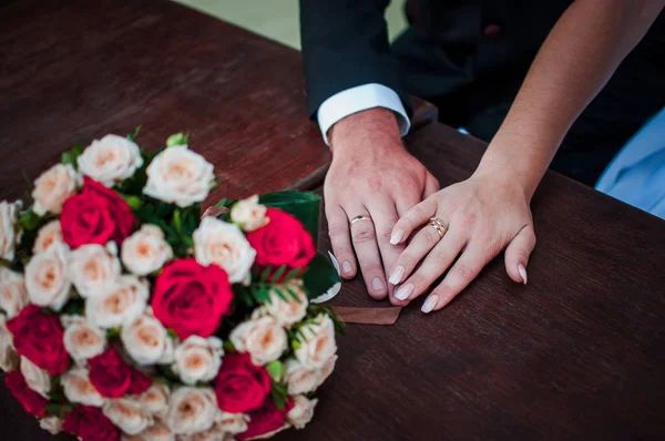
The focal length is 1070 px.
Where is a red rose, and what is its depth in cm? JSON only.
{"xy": [192, 298], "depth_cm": 74.1}
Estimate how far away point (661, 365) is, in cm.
88.6
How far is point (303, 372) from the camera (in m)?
0.786
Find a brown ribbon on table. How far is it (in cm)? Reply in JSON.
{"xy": [367, 315], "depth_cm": 92.4}
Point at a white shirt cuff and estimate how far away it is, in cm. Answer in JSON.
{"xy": [359, 104], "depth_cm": 116.2}
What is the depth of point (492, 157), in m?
1.057
